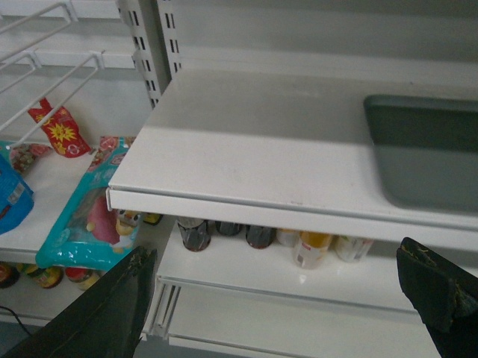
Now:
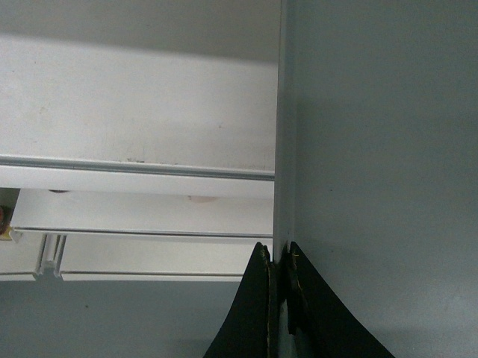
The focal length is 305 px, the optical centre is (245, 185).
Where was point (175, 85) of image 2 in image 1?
[316, 159]
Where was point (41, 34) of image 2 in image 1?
[230, 130]
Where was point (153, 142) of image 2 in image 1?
[306, 192]
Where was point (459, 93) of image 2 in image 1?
out of view
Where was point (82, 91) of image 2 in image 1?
[257, 161]
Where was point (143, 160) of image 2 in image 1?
[301, 203]
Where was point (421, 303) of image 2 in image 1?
out of view
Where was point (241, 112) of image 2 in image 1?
[365, 175]
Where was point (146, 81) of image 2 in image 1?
[297, 156]
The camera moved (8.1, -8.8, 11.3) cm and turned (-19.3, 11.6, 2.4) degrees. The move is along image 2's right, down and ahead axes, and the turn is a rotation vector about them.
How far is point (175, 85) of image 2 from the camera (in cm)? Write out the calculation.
Match in image 1: (316, 159)
Lens distortion: small
Without the rotation = (316, 159) rotated by (19.3, -11.6, -2.4) degrees = (252, 48)
Shift in x = 252 − 175 = 77 px
Pixels from centre = 252 − 245 = 7 px
Depth = (focal length × move right − pixels from centre × move ahead) / shift = (305 × 8.1 − 7 × 11.3) / 77 = (2470.5 − 79.1) / 77 = 2391.4 / 77 = 31.1 cm
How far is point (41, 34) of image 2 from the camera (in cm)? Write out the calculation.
Match in image 1: (230, 130)
Lens distortion: small
Without the rotation = (230, 130) rotated by (19.3, -11.6, -2.4) degrees = (154, 10)
Shift in x = 154 − 41 = 113 px
Pixels from centre = 154 − 245 = -91 px
Depth = (focal length × move right − pixels from centre × move ahead) / shift = (305 × 8.1 − (-91) × 11.3) / 113 = (2470.5 − (-1028.3)) / 113 = 3498.8 / 113 = 31.0 cm
